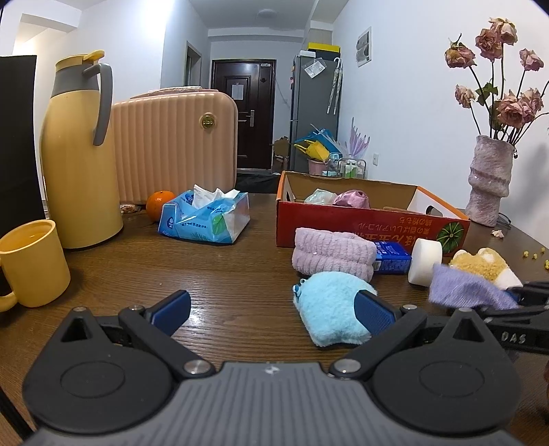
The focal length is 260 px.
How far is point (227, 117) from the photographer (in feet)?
1.465

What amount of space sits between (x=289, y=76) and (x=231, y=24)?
4.753ft

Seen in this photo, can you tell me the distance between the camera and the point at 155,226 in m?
0.425

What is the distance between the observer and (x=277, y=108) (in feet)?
14.304

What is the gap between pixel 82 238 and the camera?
0.324m

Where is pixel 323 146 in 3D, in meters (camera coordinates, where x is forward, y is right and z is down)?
(2.573, 0.526, -0.867)

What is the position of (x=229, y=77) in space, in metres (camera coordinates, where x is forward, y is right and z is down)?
(4.072, -0.810, -2.780)

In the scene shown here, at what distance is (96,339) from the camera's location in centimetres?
6.3

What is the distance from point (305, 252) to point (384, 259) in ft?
0.357

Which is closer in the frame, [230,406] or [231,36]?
[230,406]

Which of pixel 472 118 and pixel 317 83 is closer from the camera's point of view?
pixel 472 118

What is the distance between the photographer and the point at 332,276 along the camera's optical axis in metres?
0.245

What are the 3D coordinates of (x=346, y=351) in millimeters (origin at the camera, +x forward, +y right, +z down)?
(203, 65, 109)

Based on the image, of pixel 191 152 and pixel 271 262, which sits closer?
pixel 271 262

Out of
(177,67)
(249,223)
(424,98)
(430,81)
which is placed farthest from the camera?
(177,67)

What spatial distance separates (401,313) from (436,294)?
0.130m

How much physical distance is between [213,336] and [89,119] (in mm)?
341

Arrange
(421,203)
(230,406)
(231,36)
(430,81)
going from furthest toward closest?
(231,36)
(430,81)
(421,203)
(230,406)

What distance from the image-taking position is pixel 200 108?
43.0 cm

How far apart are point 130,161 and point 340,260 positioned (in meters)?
0.447

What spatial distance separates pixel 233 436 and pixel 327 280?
21.1cm

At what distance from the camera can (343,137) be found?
8.626 feet

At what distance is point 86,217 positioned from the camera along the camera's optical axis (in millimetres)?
320
